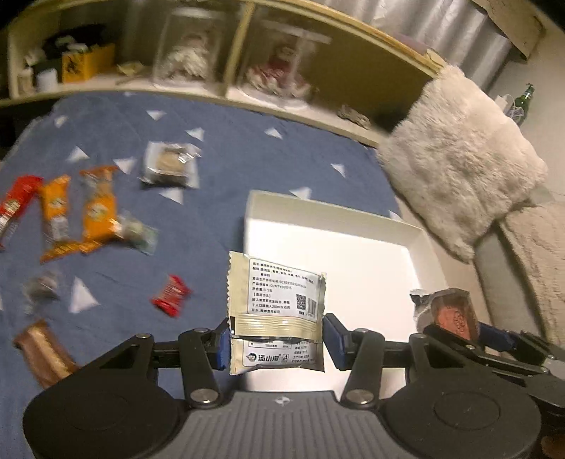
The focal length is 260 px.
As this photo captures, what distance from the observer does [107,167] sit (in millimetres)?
311

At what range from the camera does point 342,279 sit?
380 millimetres

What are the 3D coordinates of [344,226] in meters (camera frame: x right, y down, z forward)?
(0.103, -0.052, 0.422)

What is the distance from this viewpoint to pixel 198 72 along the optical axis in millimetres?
503

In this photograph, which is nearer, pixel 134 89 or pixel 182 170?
pixel 182 170

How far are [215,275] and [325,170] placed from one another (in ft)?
1.037

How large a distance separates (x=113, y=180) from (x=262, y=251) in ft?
0.835

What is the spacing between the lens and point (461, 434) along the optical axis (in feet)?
0.121

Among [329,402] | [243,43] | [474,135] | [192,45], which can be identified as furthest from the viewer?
[243,43]

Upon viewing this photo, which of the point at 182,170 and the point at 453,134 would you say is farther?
the point at 453,134

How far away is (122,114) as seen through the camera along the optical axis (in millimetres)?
405

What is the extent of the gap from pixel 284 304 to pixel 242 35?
1.914 feet

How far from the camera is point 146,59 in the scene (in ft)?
1.956

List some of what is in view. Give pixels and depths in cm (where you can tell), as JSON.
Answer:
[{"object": "clear-wrapped pastry", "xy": [170, 164]}, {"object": "blue cloth", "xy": [211, 225], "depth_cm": 36.1}, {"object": "cream sachet", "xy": [277, 299], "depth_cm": 13.4}, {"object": "small red candy", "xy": [171, 295], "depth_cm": 28.2}, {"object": "brown bar", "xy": [45, 353]}, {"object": "red packet", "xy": [16, 206]}]

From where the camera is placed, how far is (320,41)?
0.464 meters

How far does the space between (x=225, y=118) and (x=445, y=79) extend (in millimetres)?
532

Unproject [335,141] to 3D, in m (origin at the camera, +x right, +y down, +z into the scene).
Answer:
(0.129, -0.281, 0.582)

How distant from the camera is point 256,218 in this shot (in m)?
0.389
